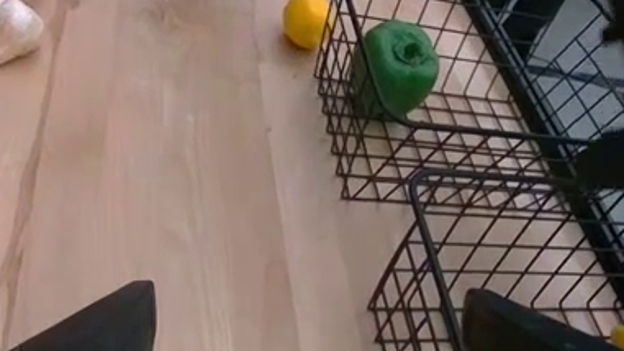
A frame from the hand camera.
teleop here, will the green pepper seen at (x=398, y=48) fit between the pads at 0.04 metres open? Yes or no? no
